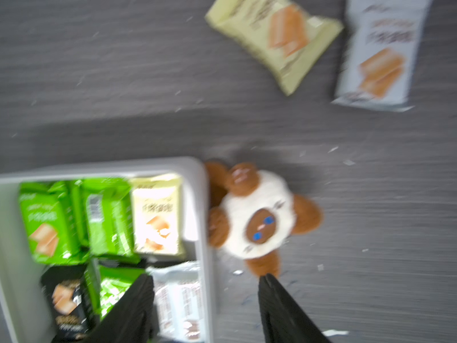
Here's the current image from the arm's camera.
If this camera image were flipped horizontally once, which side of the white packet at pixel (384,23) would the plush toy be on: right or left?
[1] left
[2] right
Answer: 2
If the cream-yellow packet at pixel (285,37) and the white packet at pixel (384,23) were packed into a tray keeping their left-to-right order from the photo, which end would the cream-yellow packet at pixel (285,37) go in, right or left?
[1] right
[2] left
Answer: 2
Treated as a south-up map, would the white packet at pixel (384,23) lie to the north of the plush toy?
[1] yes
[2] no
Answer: 2
